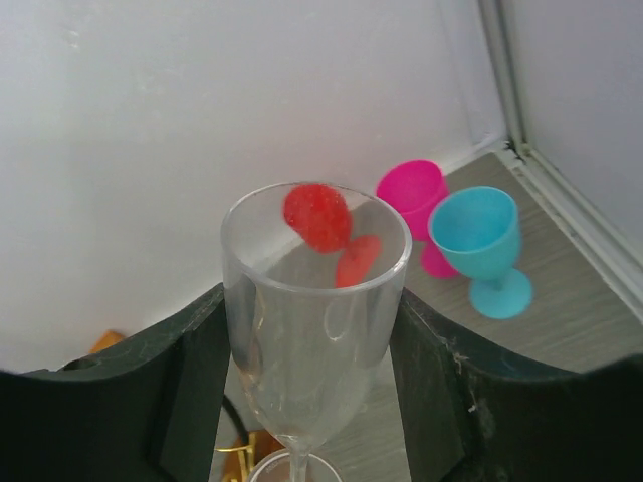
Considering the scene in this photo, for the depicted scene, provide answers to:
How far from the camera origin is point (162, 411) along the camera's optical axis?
0.068 metres

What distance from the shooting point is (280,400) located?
119mm

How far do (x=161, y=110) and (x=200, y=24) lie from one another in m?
0.127

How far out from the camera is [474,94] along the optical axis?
1.960 ft

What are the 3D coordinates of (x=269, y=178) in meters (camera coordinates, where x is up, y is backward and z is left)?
(0.109, -0.641, 0.075)

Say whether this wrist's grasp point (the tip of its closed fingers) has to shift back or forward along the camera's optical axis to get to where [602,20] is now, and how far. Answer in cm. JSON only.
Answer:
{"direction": "forward", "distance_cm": 19.8}

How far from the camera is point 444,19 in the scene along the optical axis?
1.675 ft

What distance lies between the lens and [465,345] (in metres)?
0.086

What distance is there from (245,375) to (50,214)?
0.641 metres

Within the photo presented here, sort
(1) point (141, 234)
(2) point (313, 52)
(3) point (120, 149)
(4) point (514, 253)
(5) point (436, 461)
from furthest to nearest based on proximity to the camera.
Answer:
(1) point (141, 234), (3) point (120, 149), (2) point (313, 52), (4) point (514, 253), (5) point (436, 461)

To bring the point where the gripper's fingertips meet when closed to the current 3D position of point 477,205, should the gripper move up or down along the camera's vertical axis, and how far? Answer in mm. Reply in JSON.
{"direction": "up", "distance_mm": 61}

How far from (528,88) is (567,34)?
0.156m

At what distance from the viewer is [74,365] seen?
0.240 feet

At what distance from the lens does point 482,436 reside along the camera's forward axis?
6.0 cm

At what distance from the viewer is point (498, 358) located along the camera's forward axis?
0.255 ft

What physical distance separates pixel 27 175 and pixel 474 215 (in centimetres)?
61.0

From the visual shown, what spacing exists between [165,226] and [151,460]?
65.1cm

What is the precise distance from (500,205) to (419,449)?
14.33 inches

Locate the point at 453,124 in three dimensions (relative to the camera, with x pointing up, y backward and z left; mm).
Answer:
(194, -628, -220)

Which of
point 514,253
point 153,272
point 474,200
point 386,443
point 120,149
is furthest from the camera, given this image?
point 153,272

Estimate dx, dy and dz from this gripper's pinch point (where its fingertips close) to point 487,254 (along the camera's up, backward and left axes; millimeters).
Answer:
(9, -225, -166)

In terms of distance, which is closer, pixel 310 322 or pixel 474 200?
pixel 310 322

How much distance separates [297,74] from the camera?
529mm

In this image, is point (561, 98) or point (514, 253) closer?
point (514, 253)

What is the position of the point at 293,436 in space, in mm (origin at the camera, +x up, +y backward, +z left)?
(-63, -129, 7)

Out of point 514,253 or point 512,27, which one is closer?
point 514,253

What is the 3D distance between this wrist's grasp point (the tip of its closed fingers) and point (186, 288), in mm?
696
